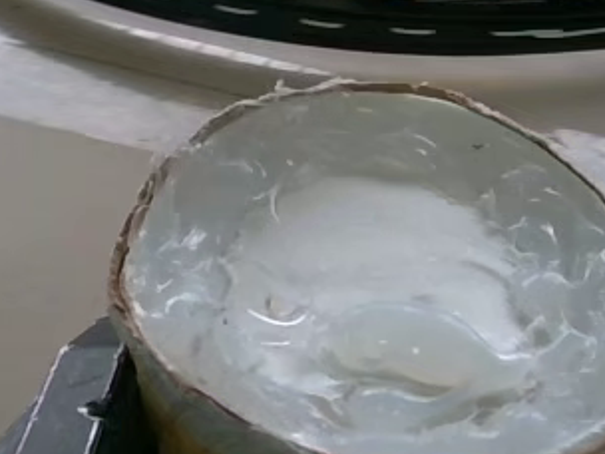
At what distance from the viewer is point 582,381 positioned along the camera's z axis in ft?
0.228

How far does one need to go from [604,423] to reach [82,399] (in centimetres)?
4.6

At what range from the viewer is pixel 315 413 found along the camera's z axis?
0.066 metres

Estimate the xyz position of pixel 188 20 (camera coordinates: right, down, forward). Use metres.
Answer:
(-0.034, -0.061, 0.233)

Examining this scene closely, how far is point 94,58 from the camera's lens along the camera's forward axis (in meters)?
0.228

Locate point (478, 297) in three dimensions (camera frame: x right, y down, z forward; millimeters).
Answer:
(17, 7, 77)

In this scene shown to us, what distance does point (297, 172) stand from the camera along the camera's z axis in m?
0.086

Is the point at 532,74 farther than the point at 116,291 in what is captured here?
Yes

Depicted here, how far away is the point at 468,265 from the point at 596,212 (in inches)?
0.56

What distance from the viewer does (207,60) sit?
23.5 cm

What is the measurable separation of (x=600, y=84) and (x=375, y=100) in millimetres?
186

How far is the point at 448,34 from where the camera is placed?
23.8 cm

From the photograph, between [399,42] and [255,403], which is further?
[399,42]

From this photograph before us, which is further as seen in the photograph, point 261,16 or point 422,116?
point 261,16

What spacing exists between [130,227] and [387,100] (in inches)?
1.26

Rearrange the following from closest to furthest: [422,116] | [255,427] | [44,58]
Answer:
[255,427], [422,116], [44,58]

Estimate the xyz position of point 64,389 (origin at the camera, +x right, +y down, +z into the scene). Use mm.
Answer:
(-22, 15, 74)

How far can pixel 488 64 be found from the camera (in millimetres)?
251

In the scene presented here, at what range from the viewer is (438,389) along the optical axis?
6.9 centimetres

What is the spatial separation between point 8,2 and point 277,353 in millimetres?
209

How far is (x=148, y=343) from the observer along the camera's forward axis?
6.9cm

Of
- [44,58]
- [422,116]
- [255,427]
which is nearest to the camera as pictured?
[255,427]
